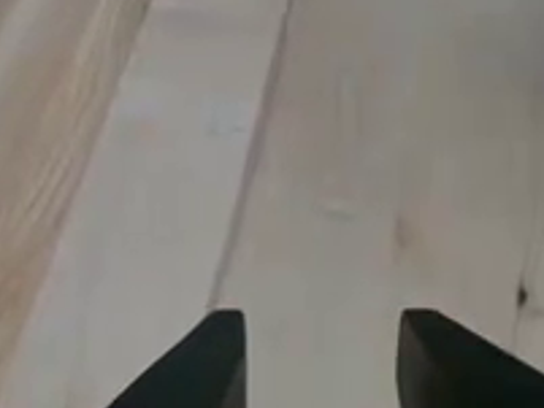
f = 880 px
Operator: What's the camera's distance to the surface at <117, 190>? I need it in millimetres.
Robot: 242 mm.
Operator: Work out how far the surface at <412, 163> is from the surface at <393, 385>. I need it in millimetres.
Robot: 67 mm.
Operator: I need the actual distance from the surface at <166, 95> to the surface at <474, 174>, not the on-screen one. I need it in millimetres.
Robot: 93 mm.
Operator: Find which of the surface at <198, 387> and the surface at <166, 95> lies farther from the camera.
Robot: The surface at <166, 95>.
